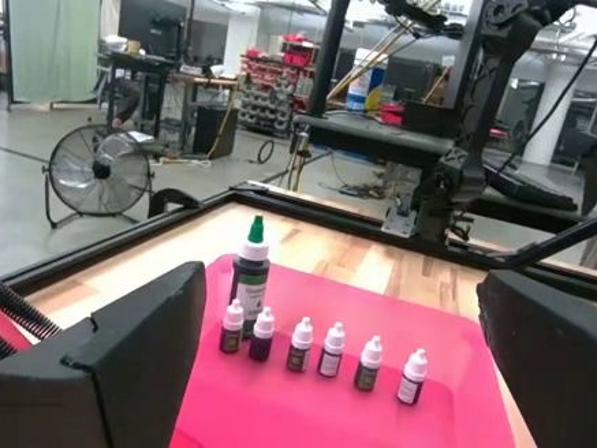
### To close the horizontal gap between the green-tipped bottle at <250, 262> and the gripper by moving only the green-tipped bottle at <250, 262>, should it be shifted left or right? Answer in JSON.
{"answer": "right"}

### Treating the image as a 2D array with row 0 at the bottom, is the green-tipped bottle at <250, 262> in a higher-numbered row than the white cap at <301, 339>? Answer in JSON.
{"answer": "yes"}

### Discarding the one that sits higher in the picture, which of the green-tipped bottle at <250, 262> or the white cap at <301, 339> is kept? Answer in JSON.
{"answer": "the white cap"}

